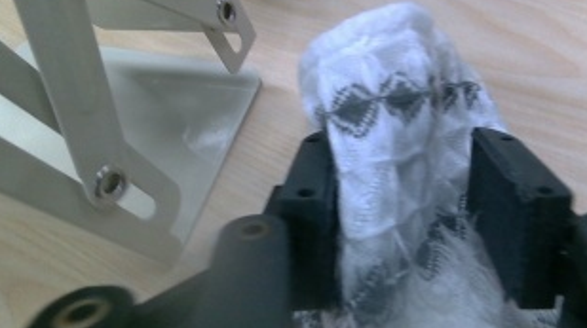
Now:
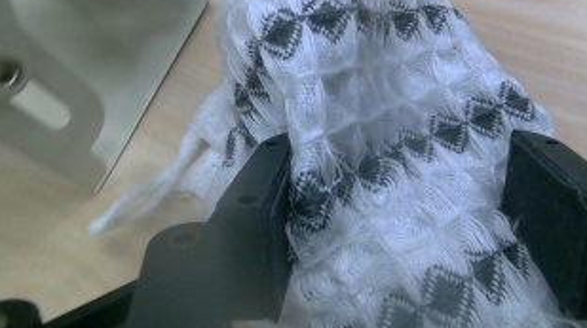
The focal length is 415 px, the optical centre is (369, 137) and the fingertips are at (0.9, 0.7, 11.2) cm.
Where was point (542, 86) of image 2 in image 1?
[573, 163]
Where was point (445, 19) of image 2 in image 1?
[477, 97]
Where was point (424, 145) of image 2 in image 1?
[455, 223]
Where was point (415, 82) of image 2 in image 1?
[449, 158]
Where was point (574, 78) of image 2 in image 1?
out of view
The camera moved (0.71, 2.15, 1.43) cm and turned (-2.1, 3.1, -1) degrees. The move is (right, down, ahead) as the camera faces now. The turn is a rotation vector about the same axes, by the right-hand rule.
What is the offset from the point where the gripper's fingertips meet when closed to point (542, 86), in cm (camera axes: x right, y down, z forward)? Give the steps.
In image 1: (573, 163)
Lens distortion: small
With the camera's turn undone = (573, 163) rotated by (2.1, -3.1, 1) degrees = (545, 151)
Parallax in y = 151 − 86 = 65 px
Pixels from centre = 151 − 137 = 14 px
Depth = (focal length × move down − pixels from centre × move ahead) ÷ parallax = (415 × 2.15 − 14 × 1.43) ÷ 65 = (892.25 − 20.02) ÷ 65 = 872.23 ÷ 65 = 13.4 cm
Right of the camera = (x − centre x) × depth ÷ focal length = (542 − 369) × 13.4 ÷ 415 = 5.6 cm
Down from the camera = (y − centre y) × depth ÷ focal length = (86 − 137) × 13.4 ÷ 415 = -1.6 cm
Offset = (right, down, depth) − fingertips = (5.6, -1.6, 13.4) − (0.9, 0.7, 11.2) = (4.7, -2.3, 2.2) cm
Between the fingers? no
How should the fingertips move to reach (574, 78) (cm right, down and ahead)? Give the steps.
In image 1: out of view, so can't triangulate
Depth by eye ≈ 13.6 cm
Right of the camera = (x − centre x) × depth ÷ focal length = (574 − 369) × 13.6 ÷ 415 = 6.7 cm
Down from the camera = (y − centre y) × depth ÷ focal length = (78 − 137) × 13.6 ÷ 415 = -1.9 cm
Offset = (right, down, depth) − fingertips = (6.7, -1.9, 13.6) − (0.9, 0.7, 11.2) = (5.8, -2.6, 2.4) cm
Between the fingers? no
